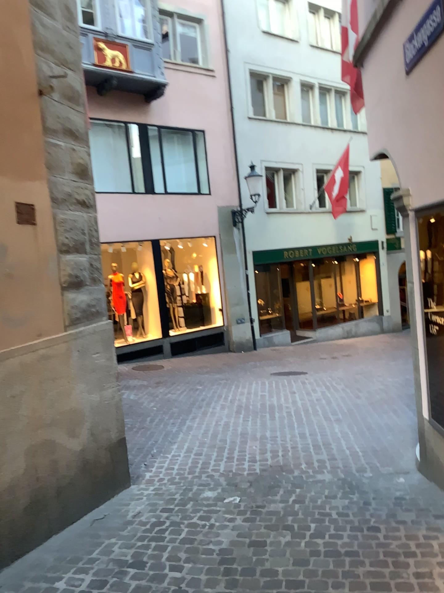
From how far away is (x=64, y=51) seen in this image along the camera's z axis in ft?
12.1

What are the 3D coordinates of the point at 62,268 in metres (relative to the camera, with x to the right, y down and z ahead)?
(-1.12, -0.15, 3.48)

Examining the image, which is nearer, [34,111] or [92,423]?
[34,111]

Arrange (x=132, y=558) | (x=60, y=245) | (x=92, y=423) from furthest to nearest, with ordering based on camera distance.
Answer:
(x=92, y=423), (x=60, y=245), (x=132, y=558)

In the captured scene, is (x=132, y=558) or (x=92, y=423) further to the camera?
(x=92, y=423)

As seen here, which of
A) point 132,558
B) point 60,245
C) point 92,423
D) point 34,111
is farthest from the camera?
point 92,423

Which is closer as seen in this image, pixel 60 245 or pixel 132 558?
pixel 132 558

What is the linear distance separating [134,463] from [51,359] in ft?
5.65

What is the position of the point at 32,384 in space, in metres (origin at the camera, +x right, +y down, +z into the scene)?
(-1.19, 0.59, 3.09)

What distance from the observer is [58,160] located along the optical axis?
11.5ft

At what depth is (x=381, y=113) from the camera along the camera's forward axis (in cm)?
412

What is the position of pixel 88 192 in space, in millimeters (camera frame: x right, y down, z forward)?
(-1038, -761, 3832)

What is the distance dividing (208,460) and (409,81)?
11.3 feet

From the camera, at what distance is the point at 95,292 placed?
3.83 meters

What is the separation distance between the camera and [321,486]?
3717 millimetres

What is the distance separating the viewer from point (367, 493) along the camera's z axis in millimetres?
3531

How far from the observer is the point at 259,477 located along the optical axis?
398cm

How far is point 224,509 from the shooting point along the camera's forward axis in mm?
3412

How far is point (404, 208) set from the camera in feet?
12.0

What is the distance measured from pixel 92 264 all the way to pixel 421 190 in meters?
2.49

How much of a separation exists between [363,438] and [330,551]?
2.23m

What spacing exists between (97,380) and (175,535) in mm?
1280

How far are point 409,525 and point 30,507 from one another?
2.29 metres
